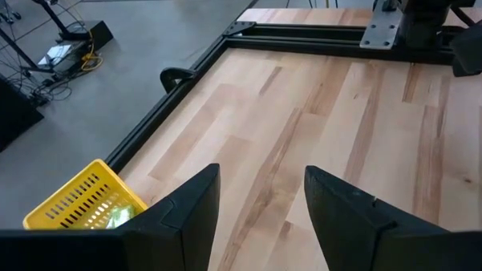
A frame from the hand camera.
the yellow tray at (84, 199) distance from fingertips - 36.7 centimeters
